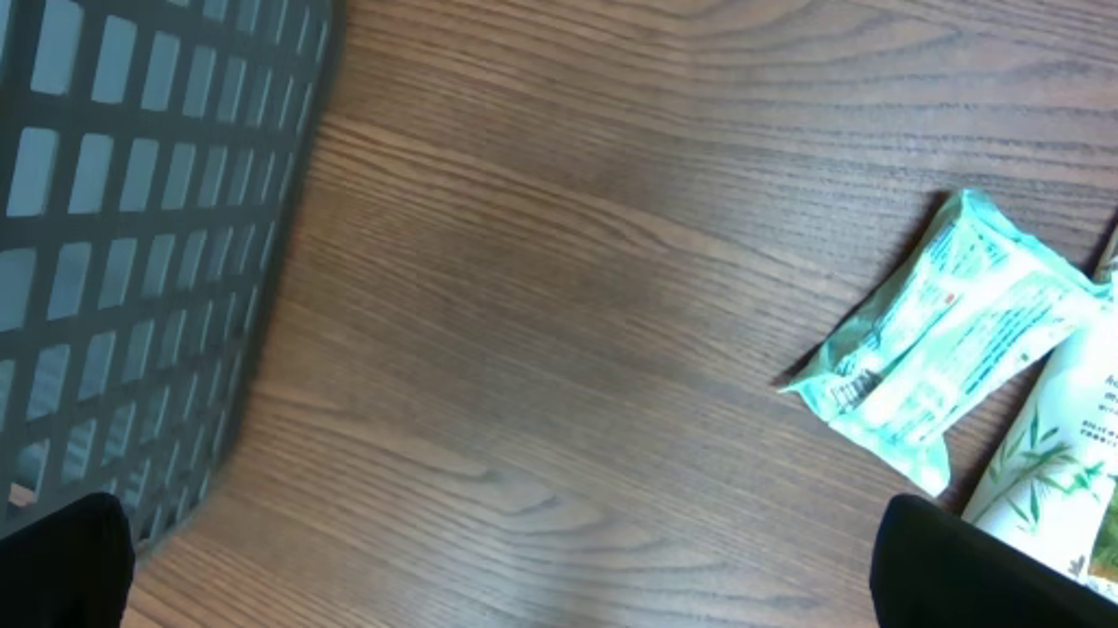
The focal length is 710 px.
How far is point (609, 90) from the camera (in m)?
0.362
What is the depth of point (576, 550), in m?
0.394
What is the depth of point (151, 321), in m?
0.291
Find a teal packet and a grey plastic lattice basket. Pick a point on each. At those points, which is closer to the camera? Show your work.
Teal packet: at (988, 297), depth ≈ 30.4 cm
Grey plastic lattice basket: at (86, 55), depth ≈ 20.3 cm
Compare the depths: 20.3 < 30.4
Closer to the camera: grey plastic lattice basket
